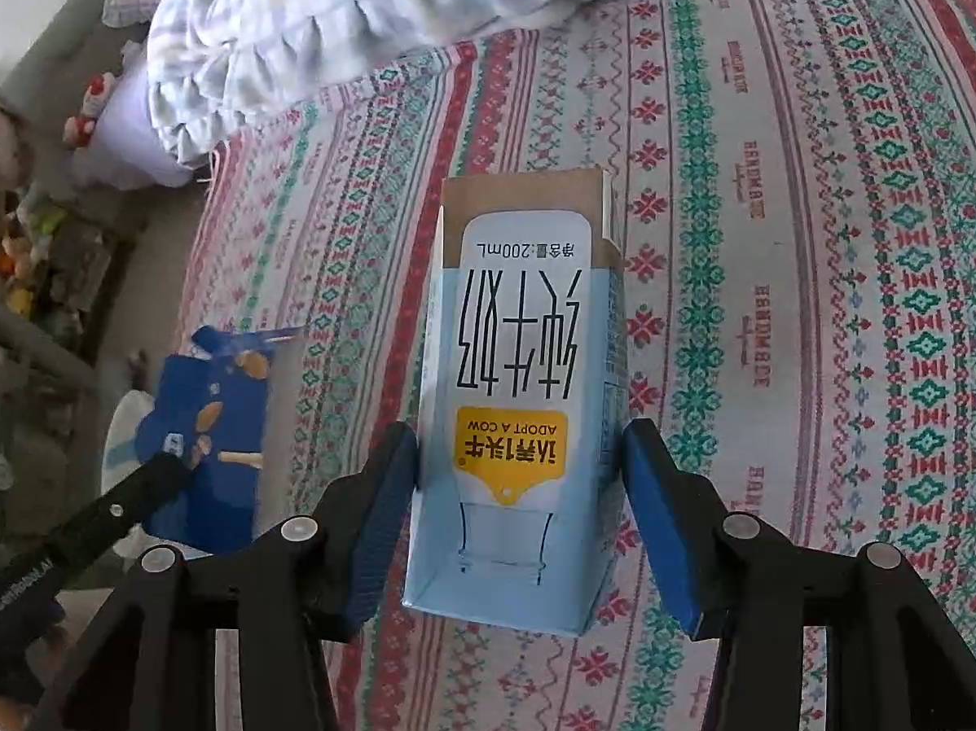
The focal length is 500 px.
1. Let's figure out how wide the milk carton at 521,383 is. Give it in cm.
Just about 5 centimetres.
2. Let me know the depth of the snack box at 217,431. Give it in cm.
Its depth is about 19 centimetres.
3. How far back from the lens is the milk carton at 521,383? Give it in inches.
The milk carton at 521,383 sits about 5 inches away.
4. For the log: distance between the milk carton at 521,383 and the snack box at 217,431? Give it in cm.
15 centimetres
